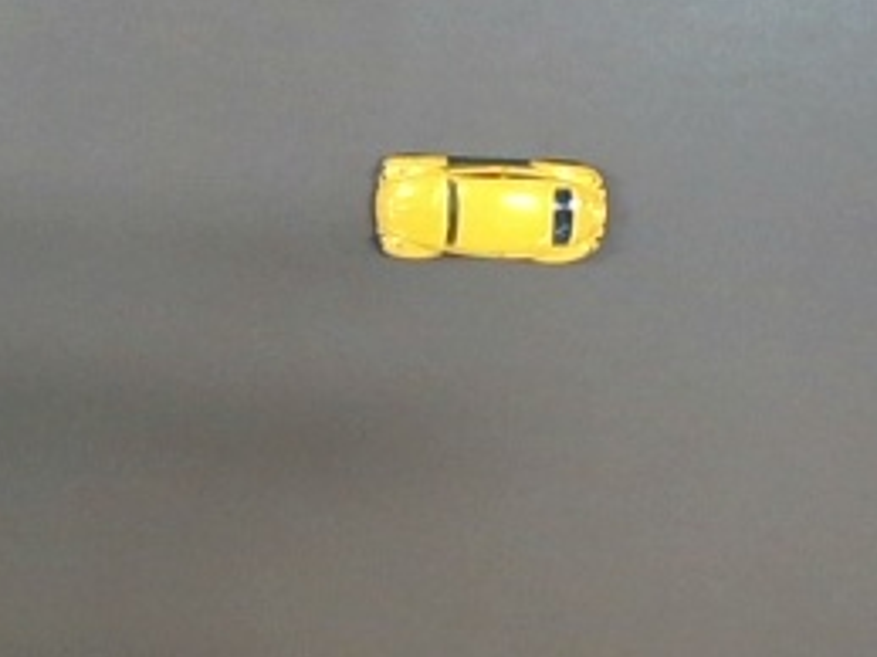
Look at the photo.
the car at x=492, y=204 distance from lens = 57.9 centimetres
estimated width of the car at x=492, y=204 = 4.2 centimetres
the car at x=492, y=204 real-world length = 10.5 centimetres
